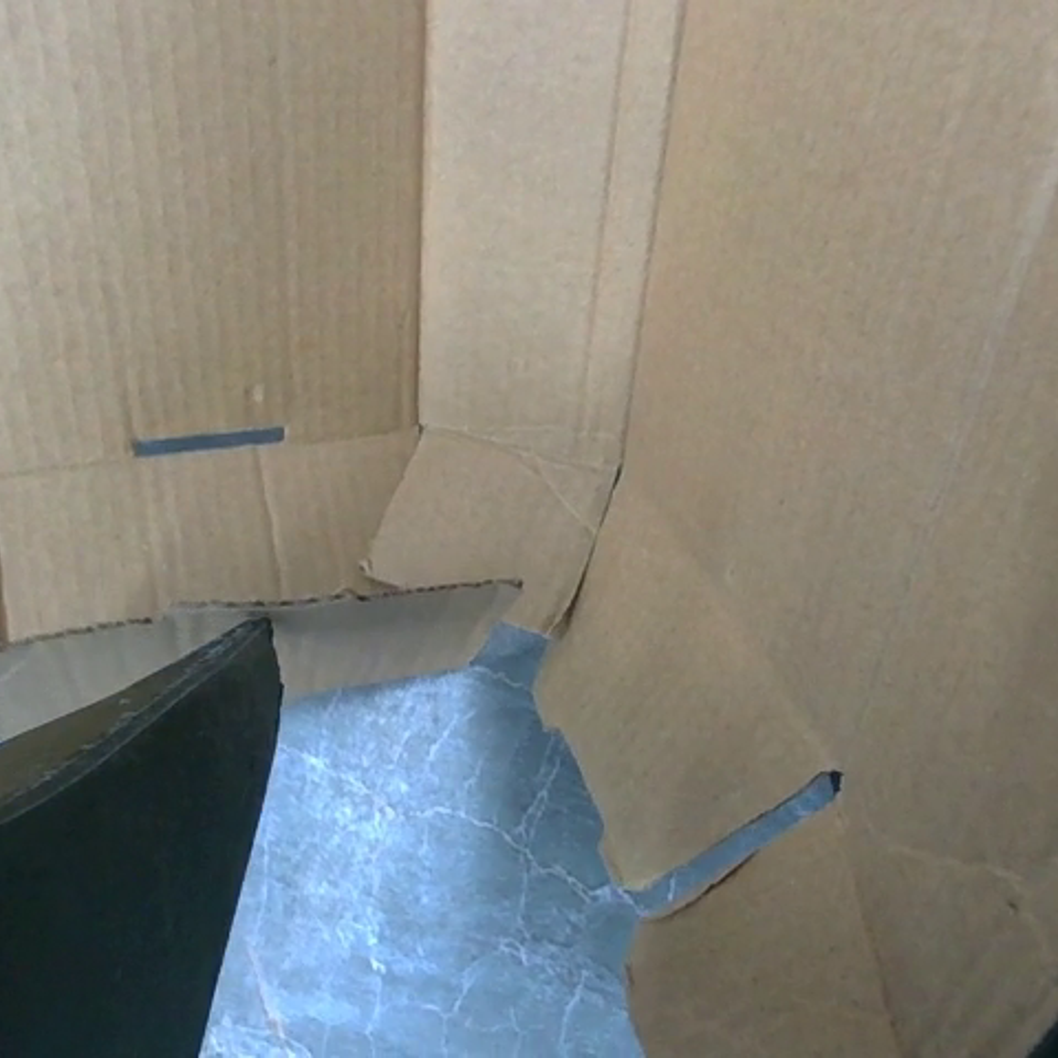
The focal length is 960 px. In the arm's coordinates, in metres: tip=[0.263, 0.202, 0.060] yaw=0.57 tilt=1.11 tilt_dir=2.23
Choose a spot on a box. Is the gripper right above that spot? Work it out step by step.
Box: at (433, 296)
Spot straight below the gripper: (578, 656)
Offset right in the image: about -0.026 m
Offset up in the image: about 0.070 m
Image right, in the arm's axes = (cos(yaw), sin(yaw)) = (cos(0.57), sin(0.57)) = (0.842, 0.540)
Image up, in the arm's axes = (-sin(yaw), cos(yaw)) = (-0.540, 0.842)
Move = offset right * image right + offset up * image up = -0.026 * (0.842, 0.540) + 0.070 * (-0.540, 0.842) = (-0.060, 0.045) m
New position = tip + move = (0.263, 0.202) + (-0.060, 0.045) = (0.203, 0.247) m
Length of the move = sqrt((-0.060)^2 + 0.045^2) = 0.075 m
Lined up (within 0.02 m)? 0.075 >= 0.02, so no
